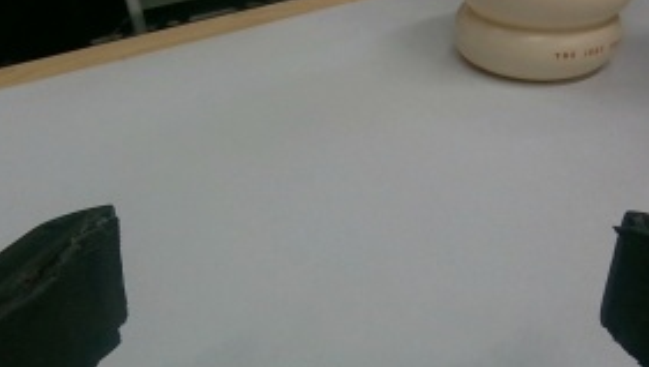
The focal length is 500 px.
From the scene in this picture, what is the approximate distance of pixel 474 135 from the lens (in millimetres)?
273

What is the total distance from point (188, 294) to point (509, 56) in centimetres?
23.3

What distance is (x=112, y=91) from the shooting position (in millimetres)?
338

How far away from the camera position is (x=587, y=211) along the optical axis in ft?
0.724

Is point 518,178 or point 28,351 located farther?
point 518,178

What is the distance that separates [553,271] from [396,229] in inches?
2.52

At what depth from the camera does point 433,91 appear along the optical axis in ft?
1.031

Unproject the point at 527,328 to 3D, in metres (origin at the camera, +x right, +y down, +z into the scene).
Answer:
(0.072, 0.051, 0.175)

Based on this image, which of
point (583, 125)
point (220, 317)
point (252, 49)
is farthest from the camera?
point (252, 49)

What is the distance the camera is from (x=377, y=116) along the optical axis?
29.3cm

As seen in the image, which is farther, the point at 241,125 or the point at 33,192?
the point at 241,125

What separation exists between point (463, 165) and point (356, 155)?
5.4 cm

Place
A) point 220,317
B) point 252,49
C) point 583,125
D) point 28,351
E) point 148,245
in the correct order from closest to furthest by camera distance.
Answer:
point 28,351
point 220,317
point 148,245
point 583,125
point 252,49

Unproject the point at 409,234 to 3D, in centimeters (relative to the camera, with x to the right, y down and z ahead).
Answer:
(3.7, 2.2, 21.5)

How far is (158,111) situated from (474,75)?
0.662 ft

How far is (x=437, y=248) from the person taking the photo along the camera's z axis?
0.208m

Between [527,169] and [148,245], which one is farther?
[527,169]

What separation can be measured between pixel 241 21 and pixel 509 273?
1.212 feet

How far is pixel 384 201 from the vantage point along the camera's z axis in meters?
0.232

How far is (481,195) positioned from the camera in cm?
23.3

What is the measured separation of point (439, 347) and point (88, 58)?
15.28 inches

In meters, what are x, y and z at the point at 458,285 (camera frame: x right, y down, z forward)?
(0.051, 0.039, 0.192)

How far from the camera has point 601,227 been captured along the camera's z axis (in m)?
0.213
